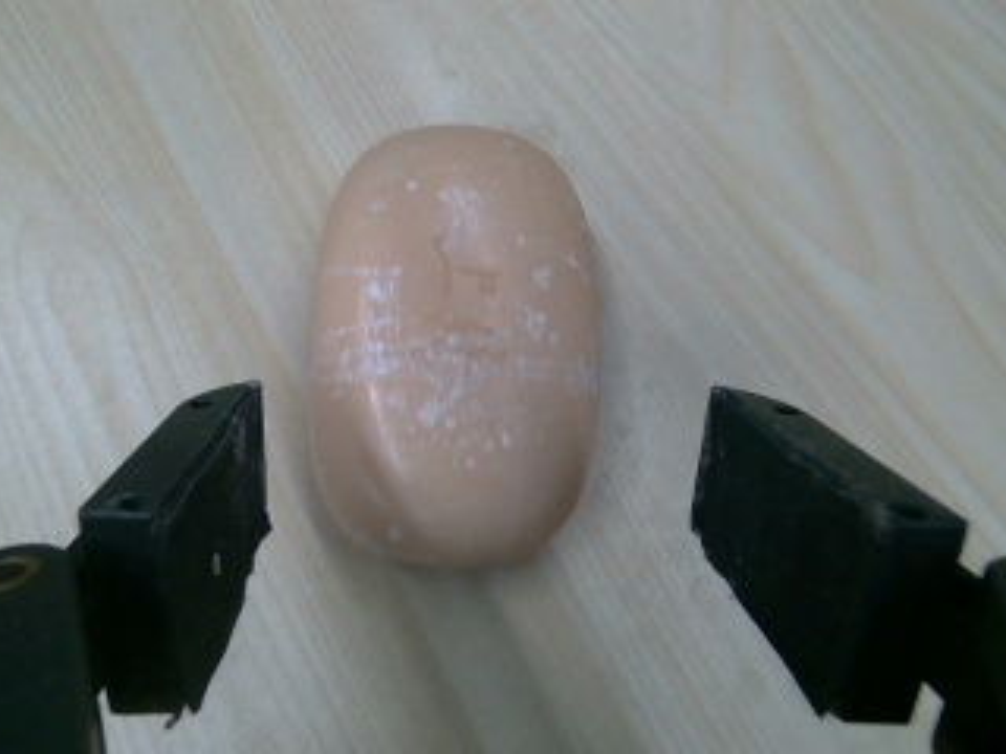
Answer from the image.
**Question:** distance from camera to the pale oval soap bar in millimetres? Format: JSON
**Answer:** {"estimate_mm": 127}

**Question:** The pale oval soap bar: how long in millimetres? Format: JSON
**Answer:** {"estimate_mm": 89}

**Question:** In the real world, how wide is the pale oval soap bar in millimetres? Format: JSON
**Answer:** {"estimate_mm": 57}

